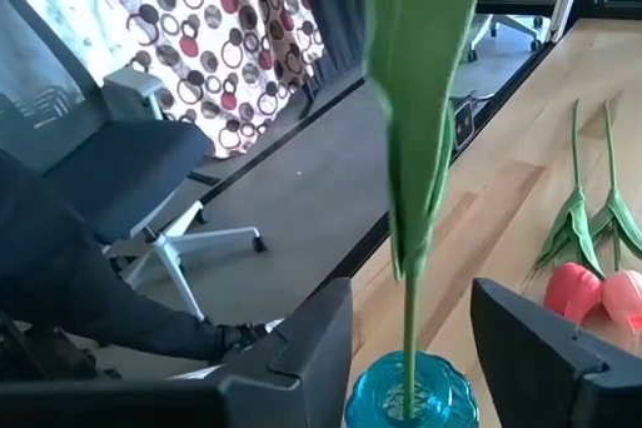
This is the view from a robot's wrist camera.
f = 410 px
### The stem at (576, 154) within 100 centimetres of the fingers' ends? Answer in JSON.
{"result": true}

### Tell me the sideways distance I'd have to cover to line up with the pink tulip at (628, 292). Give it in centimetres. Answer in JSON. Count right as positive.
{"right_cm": 15.8}

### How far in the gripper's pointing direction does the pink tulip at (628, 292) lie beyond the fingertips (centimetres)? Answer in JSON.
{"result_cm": 14.8}

